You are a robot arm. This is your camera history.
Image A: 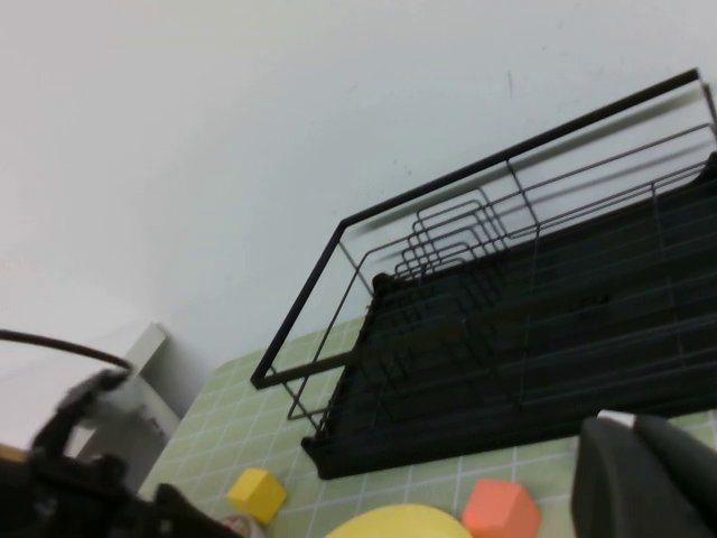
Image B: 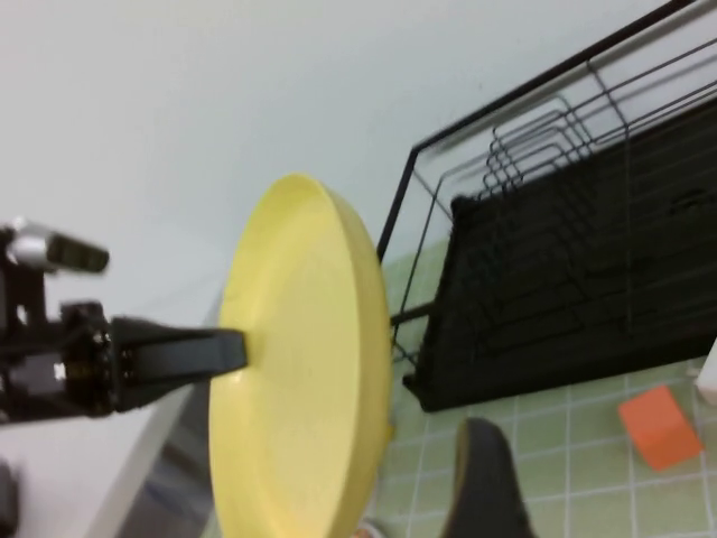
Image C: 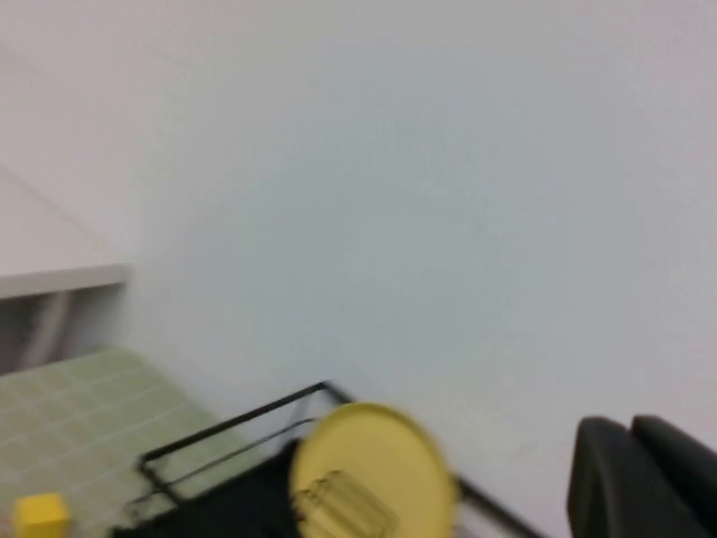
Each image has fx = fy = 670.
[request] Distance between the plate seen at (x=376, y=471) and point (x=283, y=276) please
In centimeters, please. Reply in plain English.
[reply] It's about 27.5 cm.
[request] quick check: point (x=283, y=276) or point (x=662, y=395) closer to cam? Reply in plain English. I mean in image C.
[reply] The nearer one is point (x=662, y=395).
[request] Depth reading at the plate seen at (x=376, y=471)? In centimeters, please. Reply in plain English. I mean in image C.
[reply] 72.4 cm from the camera.
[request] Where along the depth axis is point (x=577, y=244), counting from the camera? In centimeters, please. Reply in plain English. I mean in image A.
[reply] It's roughly 71.3 cm from the lens.
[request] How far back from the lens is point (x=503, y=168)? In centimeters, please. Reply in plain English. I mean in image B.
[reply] 77.8 cm from the camera.
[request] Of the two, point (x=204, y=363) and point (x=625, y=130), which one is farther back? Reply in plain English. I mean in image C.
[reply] It's point (x=204, y=363).
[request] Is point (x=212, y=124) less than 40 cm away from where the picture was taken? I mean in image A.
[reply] No.
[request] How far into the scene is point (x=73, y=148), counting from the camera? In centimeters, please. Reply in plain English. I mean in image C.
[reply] About 104.3 cm from the camera.
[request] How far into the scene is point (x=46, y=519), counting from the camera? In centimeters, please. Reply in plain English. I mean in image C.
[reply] It's 59.3 cm away.
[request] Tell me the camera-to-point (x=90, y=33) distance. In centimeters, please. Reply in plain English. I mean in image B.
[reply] It's about 83.0 cm away.
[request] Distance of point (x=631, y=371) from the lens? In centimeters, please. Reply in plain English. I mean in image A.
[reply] 53.3 cm from the camera.
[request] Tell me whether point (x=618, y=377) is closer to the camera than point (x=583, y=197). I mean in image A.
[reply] Yes.
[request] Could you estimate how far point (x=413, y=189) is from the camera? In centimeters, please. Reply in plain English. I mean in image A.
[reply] The camera is 77.9 cm from point (x=413, y=189).
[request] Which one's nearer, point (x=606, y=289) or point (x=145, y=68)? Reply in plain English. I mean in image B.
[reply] Point (x=606, y=289) is the nearer one.
